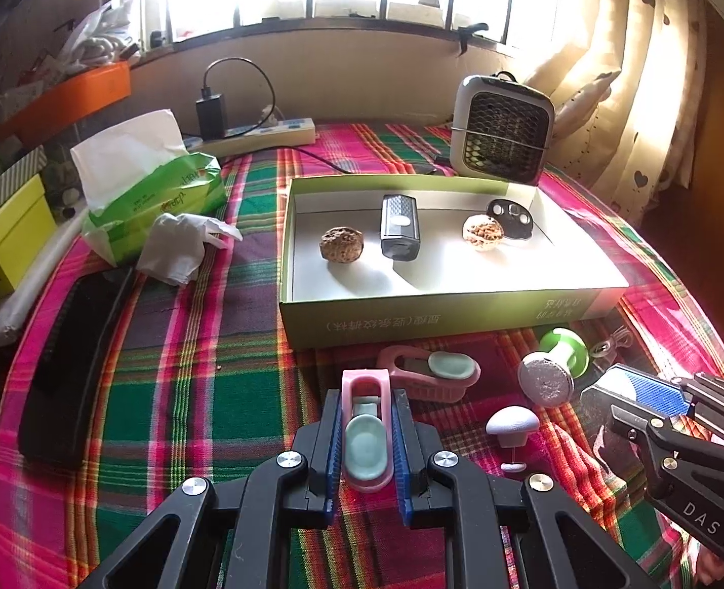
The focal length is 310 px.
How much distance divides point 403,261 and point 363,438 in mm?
146

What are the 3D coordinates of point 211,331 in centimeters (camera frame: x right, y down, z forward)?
(-9.0, 2.1, 17.2)

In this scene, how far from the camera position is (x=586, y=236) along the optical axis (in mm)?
209

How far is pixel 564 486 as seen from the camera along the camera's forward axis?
109 millimetres

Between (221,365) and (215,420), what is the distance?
0.03m

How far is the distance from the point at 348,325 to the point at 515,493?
109 mm

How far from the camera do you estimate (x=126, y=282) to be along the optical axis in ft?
0.61

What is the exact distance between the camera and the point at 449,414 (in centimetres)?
14.2

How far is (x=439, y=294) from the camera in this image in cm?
14.6

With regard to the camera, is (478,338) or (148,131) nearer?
(478,338)

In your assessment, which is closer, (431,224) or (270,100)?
(431,224)

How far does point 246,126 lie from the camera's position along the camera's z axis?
1.369ft

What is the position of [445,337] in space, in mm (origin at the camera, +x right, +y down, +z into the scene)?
(49, 25, 175)

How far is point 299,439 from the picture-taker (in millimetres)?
86

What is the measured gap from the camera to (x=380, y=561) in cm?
9.1

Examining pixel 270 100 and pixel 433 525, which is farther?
pixel 270 100

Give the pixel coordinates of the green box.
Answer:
(415,317)

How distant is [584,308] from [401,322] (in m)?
0.14
